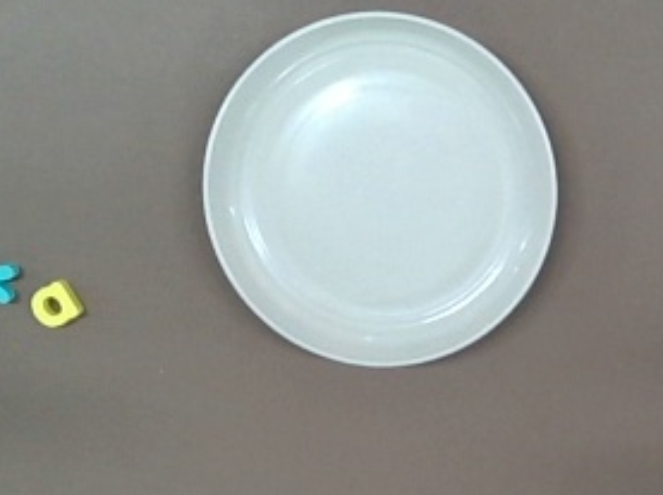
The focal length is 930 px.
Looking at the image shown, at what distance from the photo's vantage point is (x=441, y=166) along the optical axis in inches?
21.05

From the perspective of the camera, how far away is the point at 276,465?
58.4 centimetres

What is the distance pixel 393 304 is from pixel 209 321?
113 mm

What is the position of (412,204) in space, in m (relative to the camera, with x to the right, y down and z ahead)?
(0.048, -0.025, 0.541)

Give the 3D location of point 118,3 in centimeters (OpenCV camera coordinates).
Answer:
(-11.7, -13.6, 55.6)

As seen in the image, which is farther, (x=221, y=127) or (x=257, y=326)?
(x=257, y=326)

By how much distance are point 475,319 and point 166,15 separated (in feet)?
0.806

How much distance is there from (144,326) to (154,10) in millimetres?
184

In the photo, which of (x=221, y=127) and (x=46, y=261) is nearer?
(x=221, y=127)

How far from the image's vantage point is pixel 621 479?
0.550 m

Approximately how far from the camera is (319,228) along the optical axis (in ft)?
1.814

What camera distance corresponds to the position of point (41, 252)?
0.586 metres

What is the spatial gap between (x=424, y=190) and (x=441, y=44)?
83 mm

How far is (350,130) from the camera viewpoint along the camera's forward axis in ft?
1.773

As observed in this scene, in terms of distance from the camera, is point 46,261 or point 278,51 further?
point 46,261

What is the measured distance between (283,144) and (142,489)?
0.779 feet

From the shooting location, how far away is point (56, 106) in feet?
1.872

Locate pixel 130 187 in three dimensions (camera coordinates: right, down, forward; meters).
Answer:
(-0.116, -0.034, 0.571)

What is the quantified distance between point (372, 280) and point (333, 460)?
118 mm

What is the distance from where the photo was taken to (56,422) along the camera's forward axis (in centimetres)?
60.2

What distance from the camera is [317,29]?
0.517m
